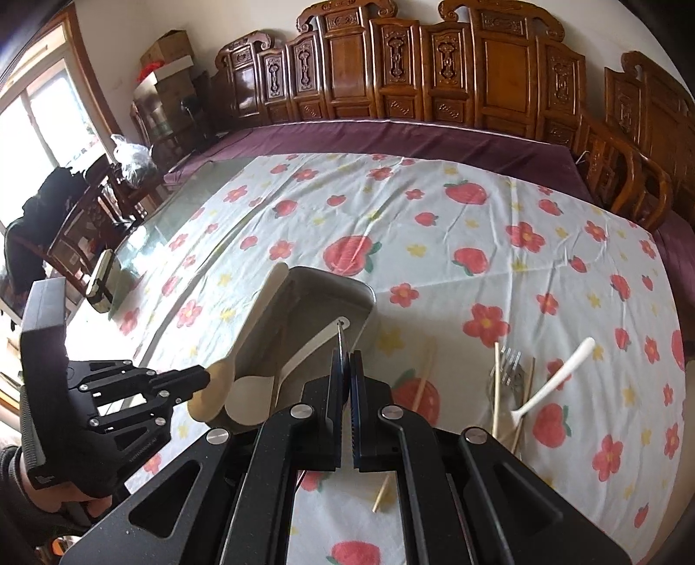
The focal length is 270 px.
### Estimate the camera's range to pixel (223, 90).
approx. 125.4cm

### Which is closer to where the photo was taken from, pixel (132, 353) or pixel (236, 127)?
pixel (132, 353)

### How much more remote from the camera is pixel (256, 112) than pixel (547, 242)?
approx. 95.7cm

### From the camera, how far is pixel (450, 254)?
approx. 35.0cm

